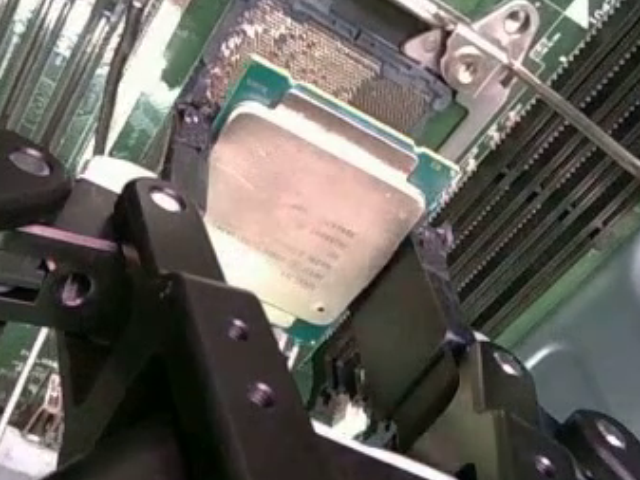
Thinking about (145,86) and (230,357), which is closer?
(230,357)

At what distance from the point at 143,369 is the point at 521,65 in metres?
0.107

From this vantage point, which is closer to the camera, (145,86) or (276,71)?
(276,71)

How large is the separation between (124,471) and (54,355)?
15.2 cm

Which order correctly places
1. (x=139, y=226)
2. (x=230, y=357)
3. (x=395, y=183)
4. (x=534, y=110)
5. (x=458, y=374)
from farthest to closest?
(x=534, y=110) > (x=395, y=183) > (x=458, y=374) > (x=139, y=226) > (x=230, y=357)

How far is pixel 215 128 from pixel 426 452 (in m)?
0.070

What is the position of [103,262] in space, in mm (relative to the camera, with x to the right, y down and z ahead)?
(-31, 3, 104)

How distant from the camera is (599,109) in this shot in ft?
0.560

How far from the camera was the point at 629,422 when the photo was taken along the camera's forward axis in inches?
6.93

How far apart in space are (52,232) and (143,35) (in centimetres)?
7.0

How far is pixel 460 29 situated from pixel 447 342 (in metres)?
0.066

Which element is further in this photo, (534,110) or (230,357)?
(534,110)

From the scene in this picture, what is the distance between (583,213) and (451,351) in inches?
3.08

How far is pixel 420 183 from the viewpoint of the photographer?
15.7 cm

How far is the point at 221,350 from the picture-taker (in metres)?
0.083

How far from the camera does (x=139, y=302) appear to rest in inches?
3.81

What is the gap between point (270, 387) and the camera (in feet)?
0.268

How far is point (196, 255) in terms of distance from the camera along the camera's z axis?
103mm

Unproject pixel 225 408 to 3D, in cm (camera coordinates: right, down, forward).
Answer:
(-1.0, 1.7, 7.5)

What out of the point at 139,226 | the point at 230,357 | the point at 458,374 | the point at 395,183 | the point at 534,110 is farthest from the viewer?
the point at 534,110

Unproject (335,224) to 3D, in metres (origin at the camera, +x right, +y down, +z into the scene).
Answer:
(0.003, -0.003, 0.150)

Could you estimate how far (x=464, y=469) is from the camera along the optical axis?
0.103 m

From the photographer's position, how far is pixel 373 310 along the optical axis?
15.5 cm
